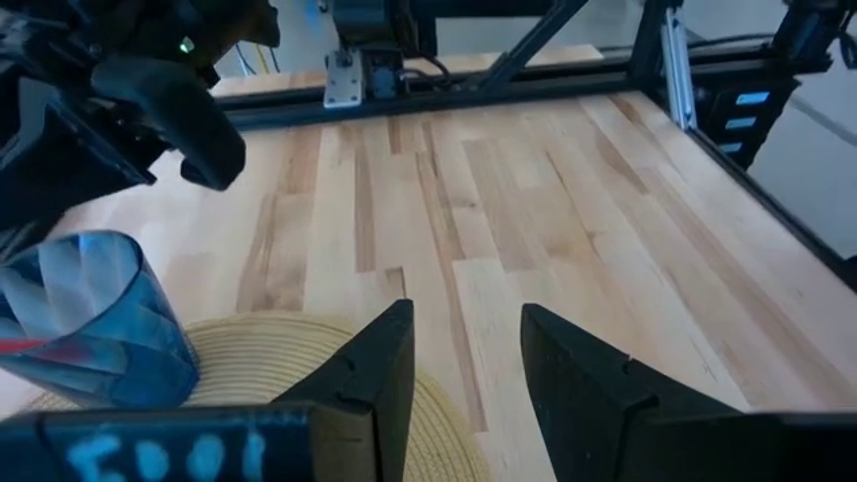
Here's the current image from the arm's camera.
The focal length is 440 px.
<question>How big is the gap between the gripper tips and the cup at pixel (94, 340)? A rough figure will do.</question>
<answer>22 centimetres</answer>
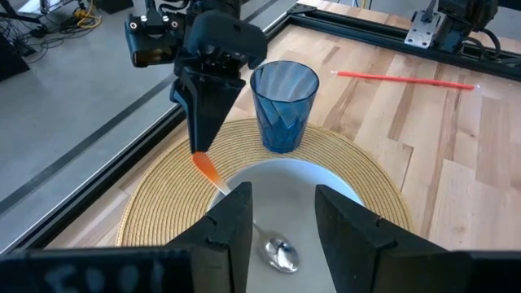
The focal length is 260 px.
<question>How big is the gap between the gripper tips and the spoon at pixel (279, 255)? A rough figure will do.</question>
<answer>23 centimetres</answer>
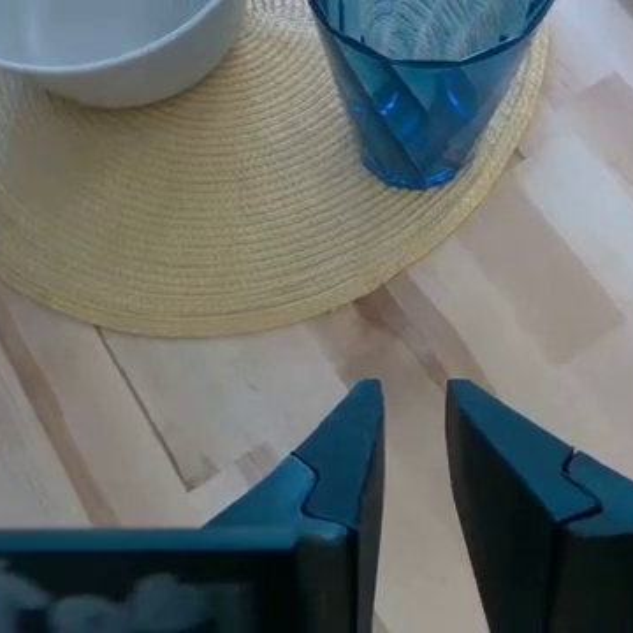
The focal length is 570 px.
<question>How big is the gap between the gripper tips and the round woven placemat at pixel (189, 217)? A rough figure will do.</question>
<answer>23 centimetres</answer>
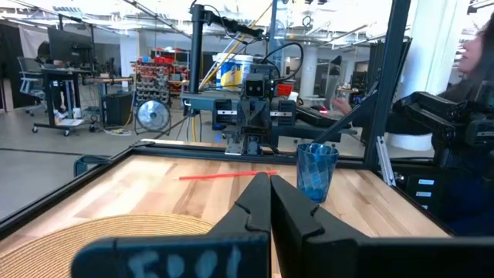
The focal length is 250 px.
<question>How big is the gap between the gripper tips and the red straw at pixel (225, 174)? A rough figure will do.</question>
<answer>39 centimetres</answer>
